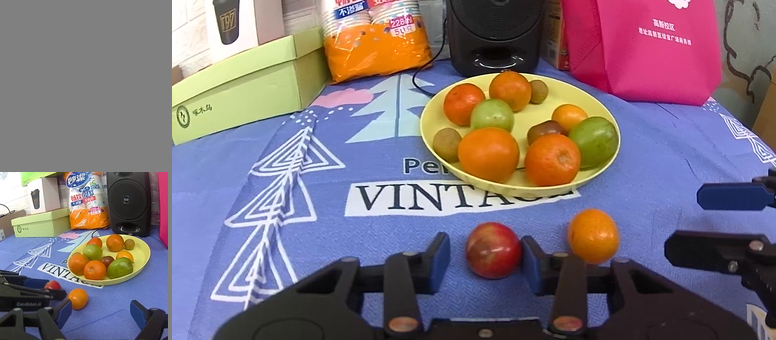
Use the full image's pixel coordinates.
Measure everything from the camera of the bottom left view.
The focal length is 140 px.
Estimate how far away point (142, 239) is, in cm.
38.2
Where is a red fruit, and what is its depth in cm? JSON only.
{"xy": [53, 285], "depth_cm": 23.0}
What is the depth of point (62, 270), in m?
0.307
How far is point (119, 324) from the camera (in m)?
0.178
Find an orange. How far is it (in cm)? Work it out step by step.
Location: (78, 299)
Endpoints: (74, 289), (83, 308)
Apparent span = √((83 - 74)² + (308 - 289)²) = 21 px
True span ≈ 3.2 cm
Distance from the camera = focal length · true span / apparent span = 140 · 3.2 / 21 = 21.3 cm
